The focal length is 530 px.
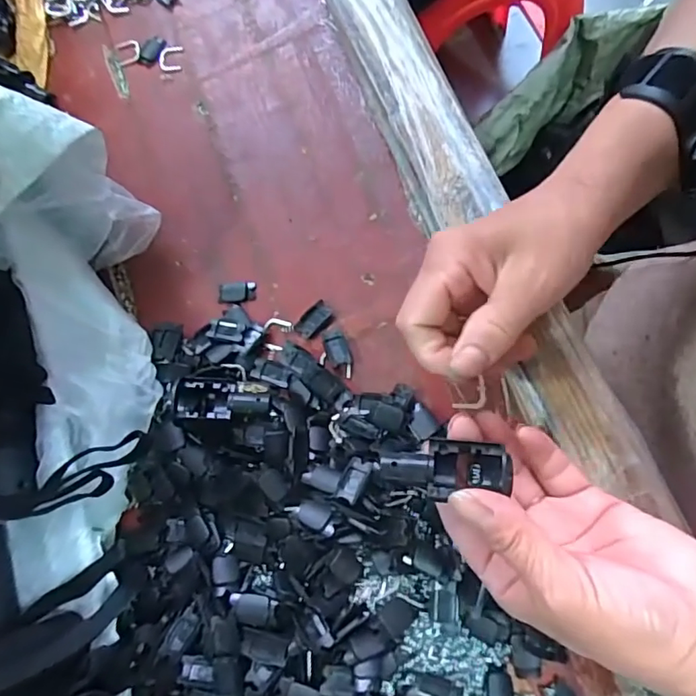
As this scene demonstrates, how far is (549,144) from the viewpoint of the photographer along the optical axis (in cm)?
81.9

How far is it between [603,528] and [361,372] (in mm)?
146

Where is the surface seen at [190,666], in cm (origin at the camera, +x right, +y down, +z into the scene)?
(-7.6, 15.5, 26.0)

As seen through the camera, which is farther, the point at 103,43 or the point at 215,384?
the point at 103,43

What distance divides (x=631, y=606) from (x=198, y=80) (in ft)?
1.30

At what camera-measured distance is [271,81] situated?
371 millimetres

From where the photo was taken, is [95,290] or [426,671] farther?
[95,290]

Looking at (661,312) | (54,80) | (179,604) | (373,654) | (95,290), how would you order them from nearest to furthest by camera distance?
(373,654), (179,604), (95,290), (661,312), (54,80)

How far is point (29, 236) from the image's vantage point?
30.4cm

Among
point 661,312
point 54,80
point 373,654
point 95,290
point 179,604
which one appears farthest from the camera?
point 54,80

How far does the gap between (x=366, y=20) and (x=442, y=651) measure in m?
0.37

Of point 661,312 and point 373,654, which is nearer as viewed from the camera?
point 373,654

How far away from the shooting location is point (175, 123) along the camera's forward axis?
38.2 cm

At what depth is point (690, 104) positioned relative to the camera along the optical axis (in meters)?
0.25

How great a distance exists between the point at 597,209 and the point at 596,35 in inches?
25.61

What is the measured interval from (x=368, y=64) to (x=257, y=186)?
0.10 m

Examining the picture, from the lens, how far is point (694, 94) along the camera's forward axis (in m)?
0.25

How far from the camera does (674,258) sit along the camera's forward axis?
0.39 metres

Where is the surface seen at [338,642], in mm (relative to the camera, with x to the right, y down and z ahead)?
(-4, 139, 252)

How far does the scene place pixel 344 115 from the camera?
354mm

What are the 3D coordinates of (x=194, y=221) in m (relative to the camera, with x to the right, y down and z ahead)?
(-0.102, -0.085, 0.357)

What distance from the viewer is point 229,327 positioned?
12.77 inches

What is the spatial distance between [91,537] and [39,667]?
0.07m
